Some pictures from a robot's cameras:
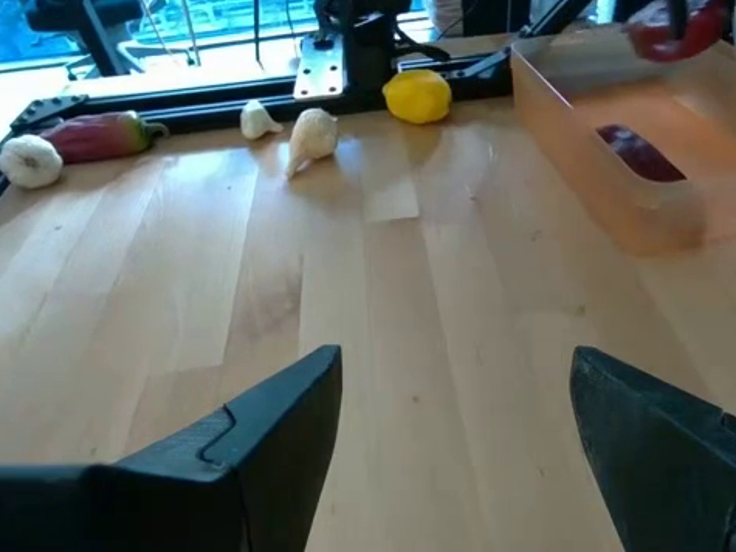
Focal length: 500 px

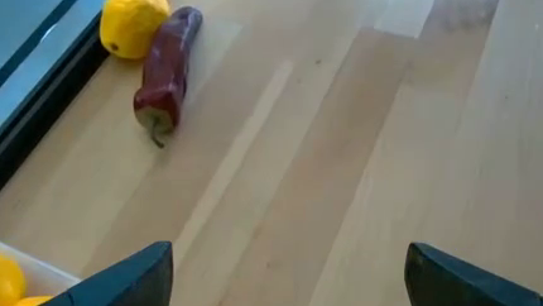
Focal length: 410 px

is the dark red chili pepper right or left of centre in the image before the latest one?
Left
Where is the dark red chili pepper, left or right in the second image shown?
Left
